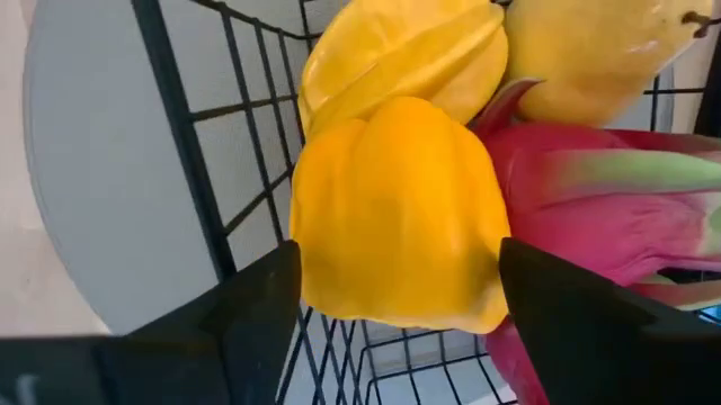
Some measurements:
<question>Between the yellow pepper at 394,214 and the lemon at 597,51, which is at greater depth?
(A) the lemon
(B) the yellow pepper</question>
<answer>A</answer>
